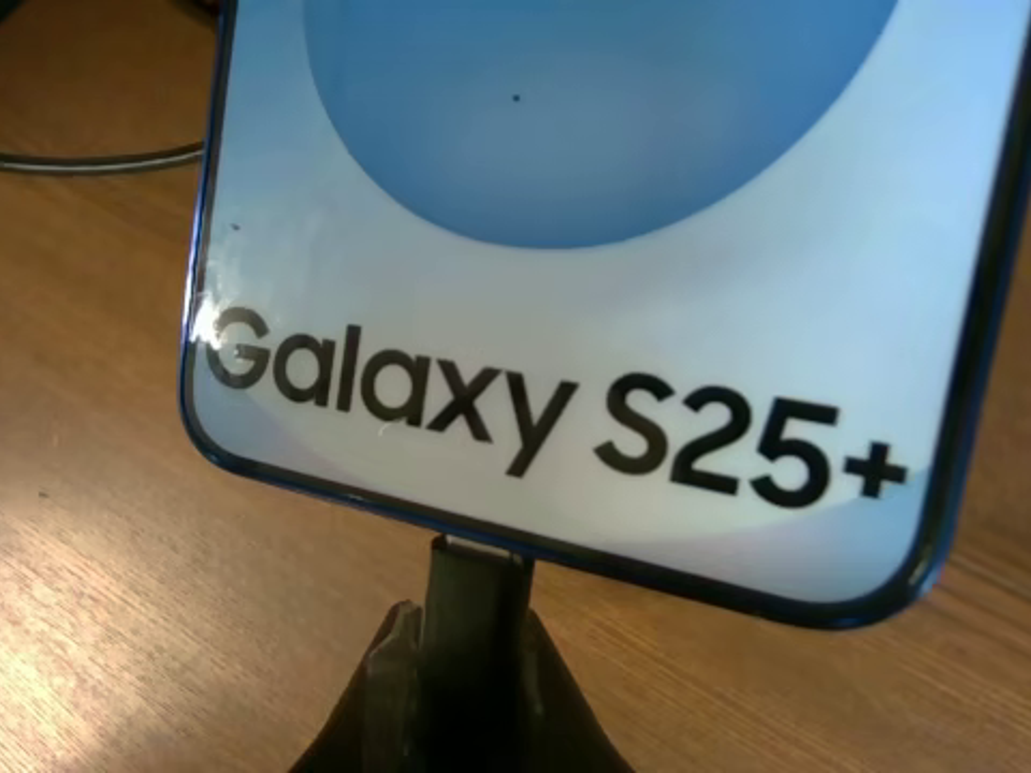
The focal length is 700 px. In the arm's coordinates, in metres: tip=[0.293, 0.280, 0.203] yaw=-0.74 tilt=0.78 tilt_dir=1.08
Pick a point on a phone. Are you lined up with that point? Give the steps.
Phone: pixel (606, 232)
Spot straight below the gripper: (477, 640)
Gap right in the picture ≈ 0.021 m
Gap up in the picture ≈ 0.036 m
Picture right, in the arm's axes = (cos(yaw), sin(yaw)) = (cos(-0.74), sin(-0.74)) = (0.738, -0.674)
Picture up, in the arm's axes = (-sin(yaw), cos(yaw)) = (0.674, 0.738)
Move = gap right * picture right + gap up * picture up = 0.021 * (0.738, -0.674) + 0.036 * (0.674, 0.738) = (0.040, 0.012) m
Target = tip + move = (0.293, 0.280) + (0.040, 0.012) = (0.333, 0.292) m
Distance to move = sqrt(0.040^2 + 0.012^2) = 0.042 m
Lined up (within 0.02 m)? 0.042 >= 0.02, so no
